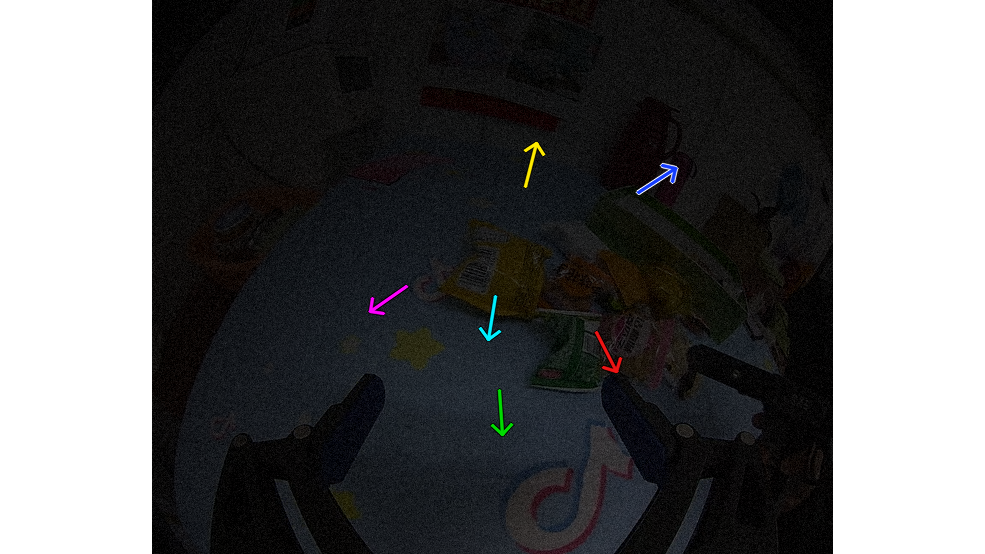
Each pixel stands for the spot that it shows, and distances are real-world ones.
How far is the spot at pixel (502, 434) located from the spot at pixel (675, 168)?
735 mm
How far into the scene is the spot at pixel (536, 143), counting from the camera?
619 mm
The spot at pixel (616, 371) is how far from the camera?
185 mm
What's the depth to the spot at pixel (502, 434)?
158 mm
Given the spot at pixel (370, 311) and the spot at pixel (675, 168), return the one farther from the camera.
the spot at pixel (675, 168)
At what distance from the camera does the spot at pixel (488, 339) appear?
209 mm
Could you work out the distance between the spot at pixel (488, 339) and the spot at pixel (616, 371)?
106 mm
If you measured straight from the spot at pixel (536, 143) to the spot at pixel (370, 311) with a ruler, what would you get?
642 mm
